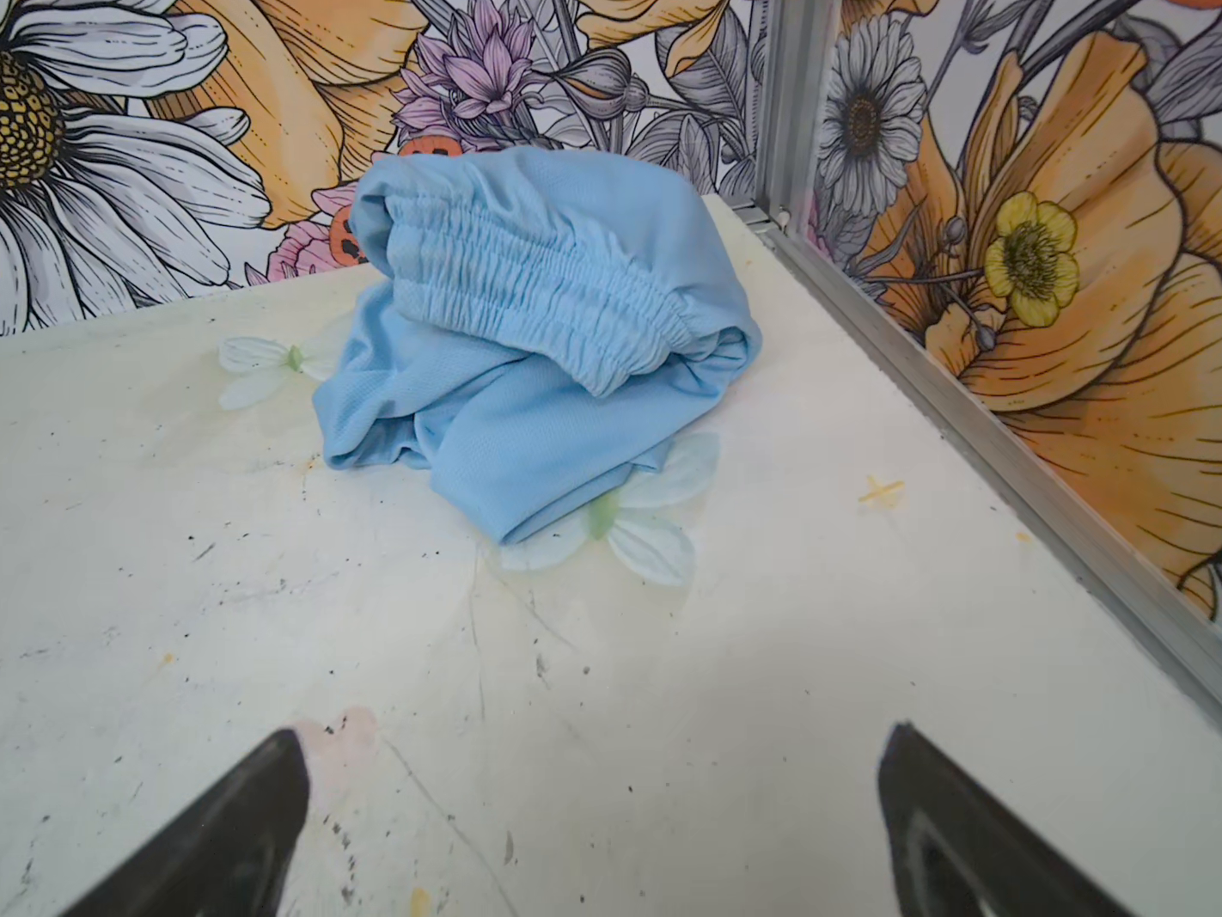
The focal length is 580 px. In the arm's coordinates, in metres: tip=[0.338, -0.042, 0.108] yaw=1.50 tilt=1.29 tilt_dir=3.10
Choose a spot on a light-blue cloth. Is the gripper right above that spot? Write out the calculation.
Light-blue cloth: at (552, 334)
Where the gripper would land: (625, 903)
Gap right in the picture ~ -0.016 m
Gap up in the picture ~ 0.155 m
Picture right, in the arm's axes = (cos(yaw), sin(yaw)) = (cos(1.50), sin(1.50)) = (0.071, 0.997)
Picture up, in the arm's axes = (-sin(yaw), cos(yaw)) = (-0.997, 0.071)
Move = gap right * picture right + gap up * picture up = -0.016 * (0.071, 0.997) + 0.155 * (-0.997, 0.071) = (-0.156, -0.005) m
Target = tip + move = (0.338, -0.042) + (-0.156, -0.005) = (0.182, -0.047) m
Distance to move = sqrt((-0.156)**2 + (-0.005)**2) = 0.156 m
Lined up (within 0.02 m)? 0.156 >= 0.02, so no
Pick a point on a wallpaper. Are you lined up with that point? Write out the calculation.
Wallpaper: at (1126, 155)
Where the gripper would land: (625, 903)
Gap right in the picture ~ 0.233 m
Gap up in the picture ~ 0.221 m
Picture right, in the arm's axes = (cos(yaw), sin(yaw)) = (cos(1.50), sin(1.50)) = (0.071, 0.997)
Picture up, in the arm's axes = (-sin(yaw), cos(yaw)) = (-0.997, 0.071)
Move = gap right * picture right + gap up * picture up = 0.233 * (0.071, 0.997) + 0.221 * (-0.997, 0.071) = (-0.204, 0.248) m
Target = tip + move = (0.338, -0.042) + (-0.204, 0.248) = (0.134, 0.206) m
Distance to move = sqrt((-0.204)**2 + 0.248**2) = 0.321 m
Lined up (within 0.02 m)? 0.321 >= 0.02, so no
